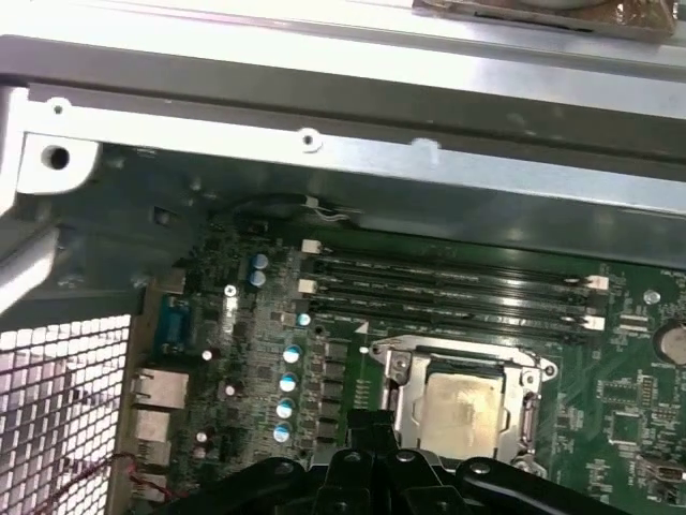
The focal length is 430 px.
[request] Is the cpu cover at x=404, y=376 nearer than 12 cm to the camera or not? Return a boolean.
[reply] False
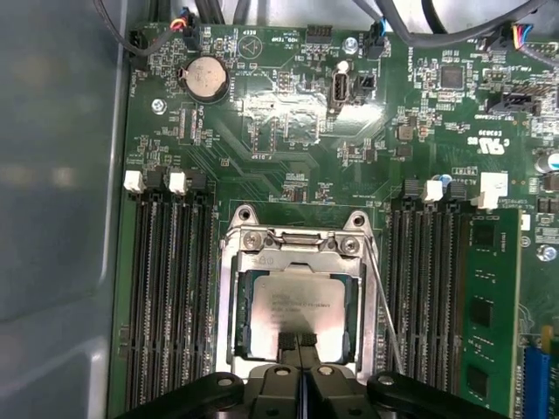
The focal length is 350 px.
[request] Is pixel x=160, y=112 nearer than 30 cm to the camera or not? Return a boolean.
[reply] True
